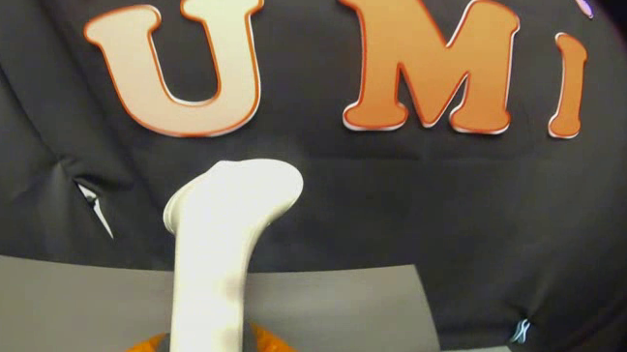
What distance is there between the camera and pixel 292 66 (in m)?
0.483

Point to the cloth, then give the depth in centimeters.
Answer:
(94, 204), 61.3 centimeters

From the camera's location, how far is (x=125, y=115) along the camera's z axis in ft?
1.687

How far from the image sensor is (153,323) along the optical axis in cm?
19.4

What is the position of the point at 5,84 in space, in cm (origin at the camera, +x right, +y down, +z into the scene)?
(-59.2, -25.1, 37.3)

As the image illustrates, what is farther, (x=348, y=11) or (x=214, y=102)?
(x=214, y=102)

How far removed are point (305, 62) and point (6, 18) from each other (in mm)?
601

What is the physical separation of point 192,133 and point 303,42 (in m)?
0.282

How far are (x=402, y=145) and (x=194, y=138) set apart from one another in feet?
1.270

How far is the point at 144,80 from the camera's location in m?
0.471

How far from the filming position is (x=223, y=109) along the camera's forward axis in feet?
1.713

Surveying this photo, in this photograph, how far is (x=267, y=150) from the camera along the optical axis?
1.871 feet

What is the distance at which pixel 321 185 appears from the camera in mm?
568

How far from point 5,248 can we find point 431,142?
86.4cm

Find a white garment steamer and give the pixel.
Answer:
[215, 286]

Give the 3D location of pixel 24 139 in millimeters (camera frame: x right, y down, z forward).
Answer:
(-579, -109, 435)

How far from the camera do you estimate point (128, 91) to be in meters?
0.477

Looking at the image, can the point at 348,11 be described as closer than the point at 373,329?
No
